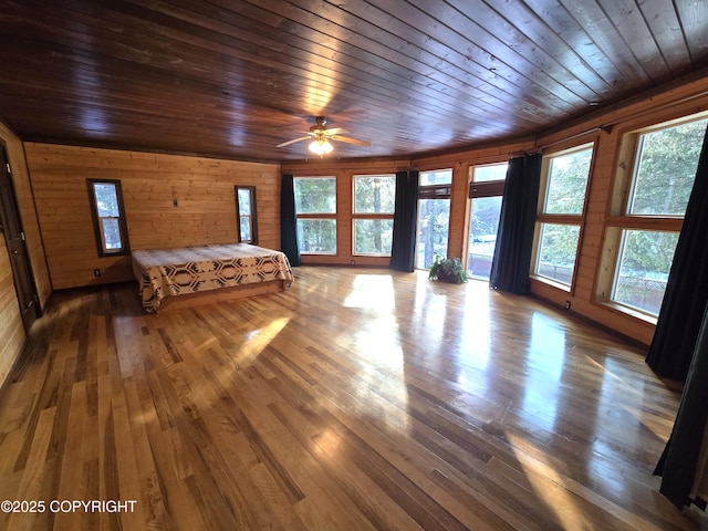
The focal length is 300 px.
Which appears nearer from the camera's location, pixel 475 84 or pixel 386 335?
pixel 475 84

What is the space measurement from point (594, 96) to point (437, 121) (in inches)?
62.8

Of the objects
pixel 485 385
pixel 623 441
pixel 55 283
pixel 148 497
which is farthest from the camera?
pixel 55 283

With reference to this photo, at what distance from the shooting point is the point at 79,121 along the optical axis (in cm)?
370

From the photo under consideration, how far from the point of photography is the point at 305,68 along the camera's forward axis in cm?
233

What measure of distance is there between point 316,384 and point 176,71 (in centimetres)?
275

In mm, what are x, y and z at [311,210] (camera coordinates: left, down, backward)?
(1035, -1331, -7180)

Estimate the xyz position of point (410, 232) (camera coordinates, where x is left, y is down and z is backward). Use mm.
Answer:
(-1233, -706, -6395)

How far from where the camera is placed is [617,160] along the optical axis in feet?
10.7

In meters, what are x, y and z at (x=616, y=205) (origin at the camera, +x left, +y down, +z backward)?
(-2.97, -0.68, -3.34)

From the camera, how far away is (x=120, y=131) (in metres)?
4.20

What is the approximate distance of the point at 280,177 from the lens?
22.6ft

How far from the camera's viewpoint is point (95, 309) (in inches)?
161

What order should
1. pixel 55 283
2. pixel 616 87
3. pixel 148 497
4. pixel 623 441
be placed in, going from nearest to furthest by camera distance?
pixel 148 497 → pixel 623 441 → pixel 616 87 → pixel 55 283

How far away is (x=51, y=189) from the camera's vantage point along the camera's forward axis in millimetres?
4594

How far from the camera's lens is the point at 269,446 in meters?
1.76

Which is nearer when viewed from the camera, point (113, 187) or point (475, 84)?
point (475, 84)

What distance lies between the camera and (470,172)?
554 cm

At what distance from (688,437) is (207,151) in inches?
270

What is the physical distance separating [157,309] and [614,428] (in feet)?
15.8

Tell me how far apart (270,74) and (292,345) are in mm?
2477

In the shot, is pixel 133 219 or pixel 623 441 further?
pixel 133 219

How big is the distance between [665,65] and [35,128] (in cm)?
700
